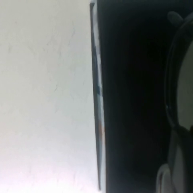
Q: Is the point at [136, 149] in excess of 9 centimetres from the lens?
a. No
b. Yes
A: b. Yes
